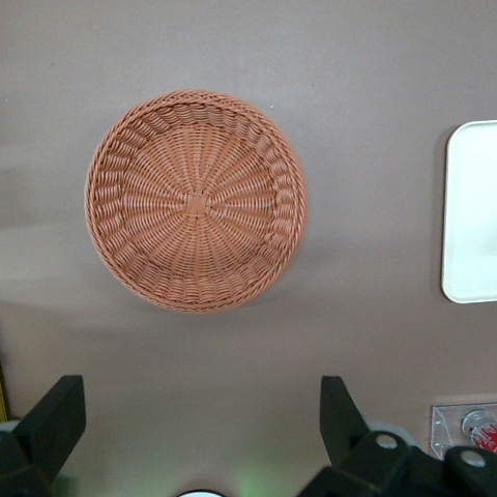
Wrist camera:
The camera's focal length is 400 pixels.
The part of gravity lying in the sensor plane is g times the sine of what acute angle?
12 deg
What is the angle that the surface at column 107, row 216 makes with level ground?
55 deg
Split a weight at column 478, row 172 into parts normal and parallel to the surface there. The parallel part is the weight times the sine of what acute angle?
0 deg
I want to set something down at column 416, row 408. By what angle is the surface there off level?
0 deg
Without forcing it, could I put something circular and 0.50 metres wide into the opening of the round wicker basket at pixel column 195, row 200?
No
